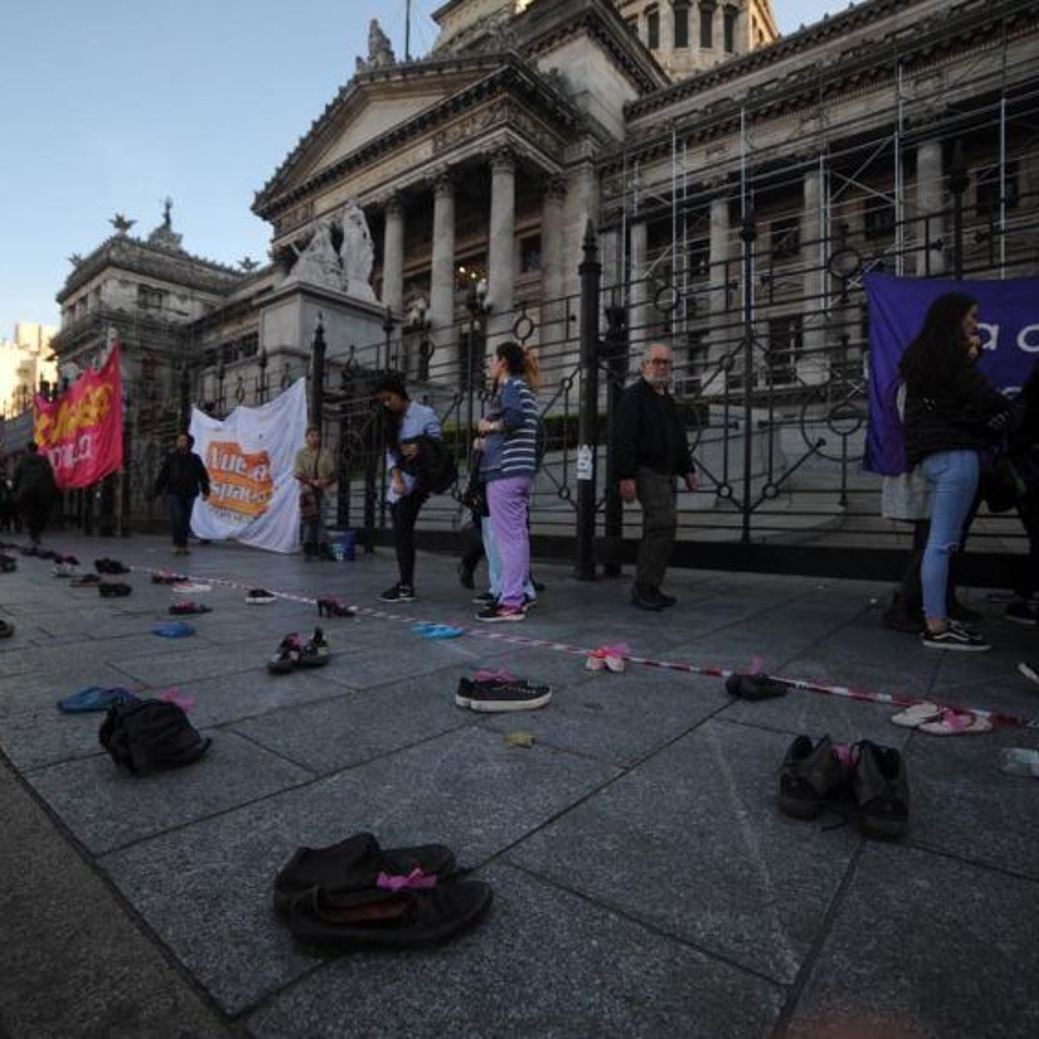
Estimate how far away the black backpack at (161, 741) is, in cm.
213.5
